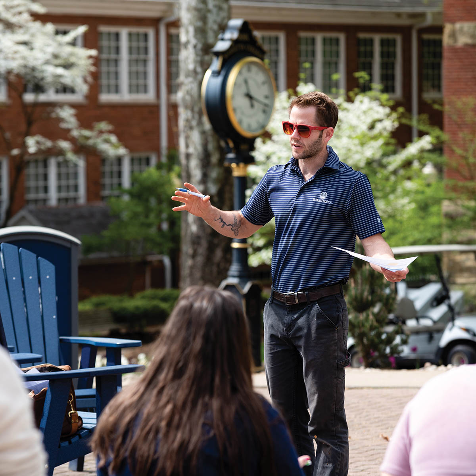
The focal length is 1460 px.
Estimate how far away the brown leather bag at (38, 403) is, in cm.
692.6
